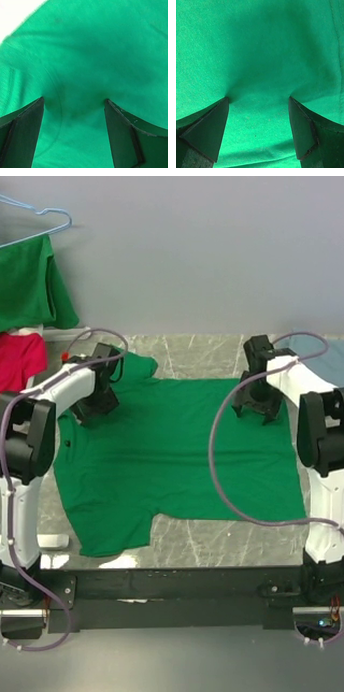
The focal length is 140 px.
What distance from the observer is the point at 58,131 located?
0.169 metres

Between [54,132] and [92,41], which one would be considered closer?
[92,41]

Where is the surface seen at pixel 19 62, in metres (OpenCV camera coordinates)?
(-0.064, -0.021, 0.136)

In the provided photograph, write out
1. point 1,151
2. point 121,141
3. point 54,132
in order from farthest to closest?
1. point 54,132
2. point 121,141
3. point 1,151

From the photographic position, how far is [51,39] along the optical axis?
127 millimetres

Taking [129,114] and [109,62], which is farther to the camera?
[109,62]

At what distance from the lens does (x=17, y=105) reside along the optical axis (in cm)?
15.5

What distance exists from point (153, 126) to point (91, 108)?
0.081 meters

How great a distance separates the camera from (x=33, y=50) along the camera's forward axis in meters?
0.132

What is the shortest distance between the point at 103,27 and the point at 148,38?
0.136ft

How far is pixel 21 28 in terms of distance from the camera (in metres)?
0.125

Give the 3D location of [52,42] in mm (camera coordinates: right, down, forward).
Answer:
(-29, -38, 129)

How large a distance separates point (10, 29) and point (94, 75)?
0.294 ft

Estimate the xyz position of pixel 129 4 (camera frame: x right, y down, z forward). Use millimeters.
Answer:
(36, -64, 114)

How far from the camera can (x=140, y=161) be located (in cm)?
6.6

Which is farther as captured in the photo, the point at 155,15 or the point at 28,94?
the point at 28,94

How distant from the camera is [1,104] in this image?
0.156 metres

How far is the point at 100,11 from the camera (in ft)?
0.381

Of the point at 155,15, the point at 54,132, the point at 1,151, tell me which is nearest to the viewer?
the point at 1,151

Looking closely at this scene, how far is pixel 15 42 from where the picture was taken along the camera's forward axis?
13.0 cm

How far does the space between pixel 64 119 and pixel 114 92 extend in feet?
0.211

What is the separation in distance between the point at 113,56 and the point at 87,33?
3.2 cm

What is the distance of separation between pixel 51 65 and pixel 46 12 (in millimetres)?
47
